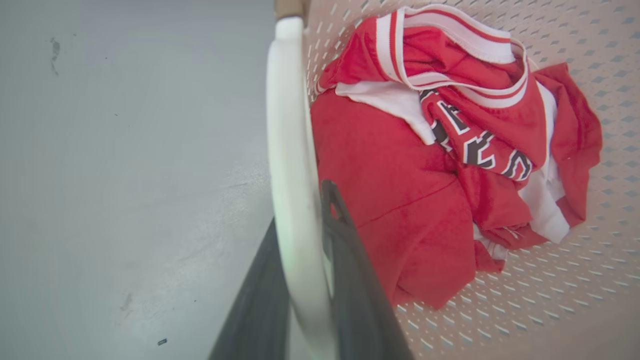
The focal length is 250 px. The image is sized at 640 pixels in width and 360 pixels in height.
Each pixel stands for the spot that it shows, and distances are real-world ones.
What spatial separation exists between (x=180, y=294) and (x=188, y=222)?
75 millimetres

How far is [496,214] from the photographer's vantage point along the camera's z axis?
20.1 centimetres

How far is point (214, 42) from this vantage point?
254 mm

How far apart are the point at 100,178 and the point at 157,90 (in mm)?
112

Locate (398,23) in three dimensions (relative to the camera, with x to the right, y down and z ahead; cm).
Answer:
(5.5, -10.5, 17.2)

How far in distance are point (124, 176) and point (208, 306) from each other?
16.3 cm

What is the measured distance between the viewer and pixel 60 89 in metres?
0.249

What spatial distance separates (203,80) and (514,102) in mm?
290

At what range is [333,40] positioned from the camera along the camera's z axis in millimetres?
188

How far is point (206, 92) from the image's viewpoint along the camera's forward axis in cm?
25.5

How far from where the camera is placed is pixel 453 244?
195mm

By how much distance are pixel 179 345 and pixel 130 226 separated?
13.4 cm

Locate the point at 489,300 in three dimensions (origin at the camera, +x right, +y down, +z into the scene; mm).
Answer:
(134, 102, 189)

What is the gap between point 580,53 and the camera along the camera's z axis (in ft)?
0.700

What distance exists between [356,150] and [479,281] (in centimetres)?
15.4

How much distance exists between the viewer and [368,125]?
20.6 cm

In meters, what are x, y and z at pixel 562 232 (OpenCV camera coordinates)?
(0.222, 0.056, 0.216)

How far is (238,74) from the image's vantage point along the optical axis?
25.6 centimetres
